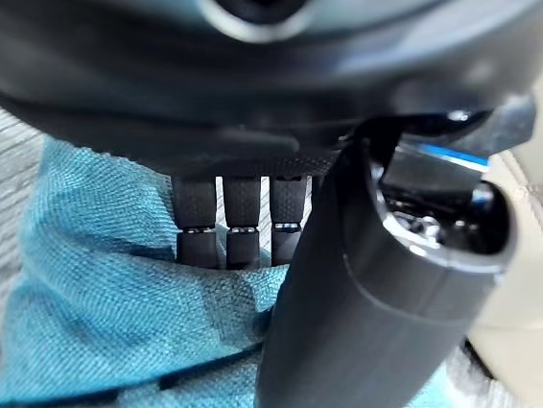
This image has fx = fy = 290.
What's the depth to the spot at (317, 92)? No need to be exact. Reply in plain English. Approximately 2 inches.
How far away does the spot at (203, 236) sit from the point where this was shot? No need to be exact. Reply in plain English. 4 inches or so.
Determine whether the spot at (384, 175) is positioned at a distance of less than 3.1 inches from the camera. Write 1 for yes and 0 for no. 1
